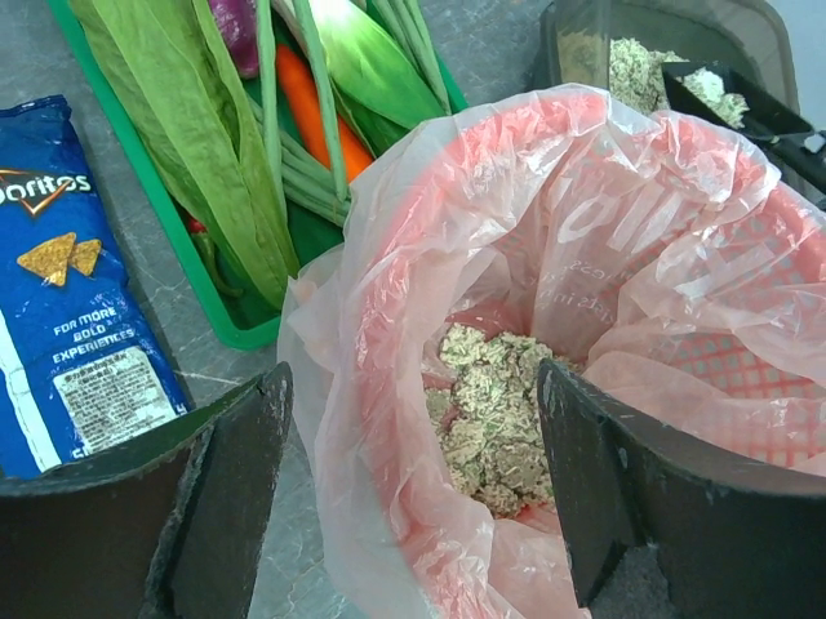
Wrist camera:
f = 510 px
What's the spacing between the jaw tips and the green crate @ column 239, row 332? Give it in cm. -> about 19.2 centimetres
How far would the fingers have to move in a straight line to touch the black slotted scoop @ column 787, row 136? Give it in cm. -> about 40.8 centimetres
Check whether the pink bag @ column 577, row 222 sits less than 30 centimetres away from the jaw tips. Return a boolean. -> true
